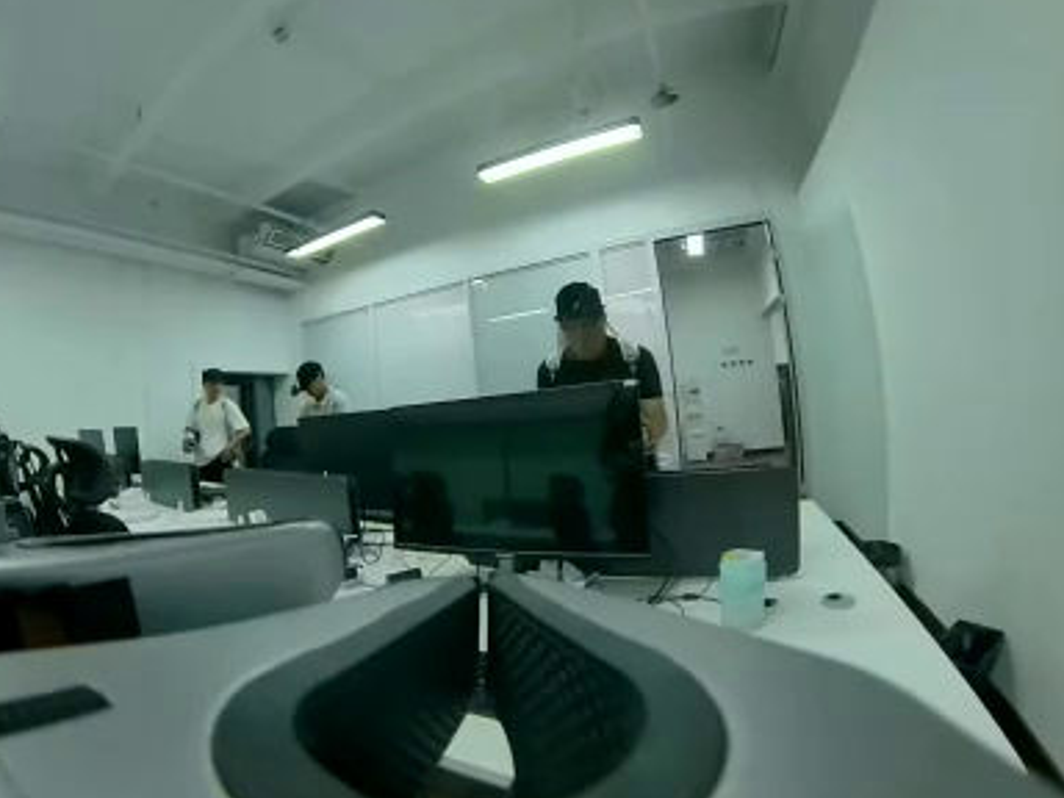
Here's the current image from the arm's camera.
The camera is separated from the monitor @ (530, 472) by 87 cm.
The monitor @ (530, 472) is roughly 35 cm across.
